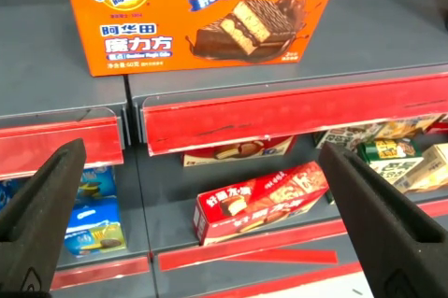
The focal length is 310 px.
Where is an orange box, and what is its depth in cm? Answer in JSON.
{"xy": [151, 32], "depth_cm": 23.1}
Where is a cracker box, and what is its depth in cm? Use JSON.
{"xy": [253, 203], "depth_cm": 53.5}
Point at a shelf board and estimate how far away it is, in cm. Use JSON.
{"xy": [172, 183], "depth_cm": 66.5}
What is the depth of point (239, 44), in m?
0.250
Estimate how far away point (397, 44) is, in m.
0.299
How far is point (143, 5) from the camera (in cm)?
21.2
